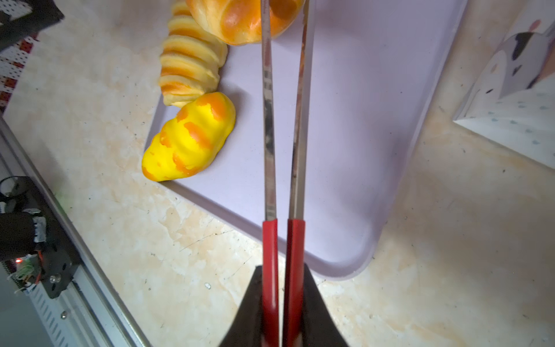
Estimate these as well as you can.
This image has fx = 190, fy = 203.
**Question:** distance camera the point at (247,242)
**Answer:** About 19.9 cm.

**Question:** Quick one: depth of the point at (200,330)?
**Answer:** About 20.9 cm.

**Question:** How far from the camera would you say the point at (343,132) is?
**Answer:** About 17.5 cm.

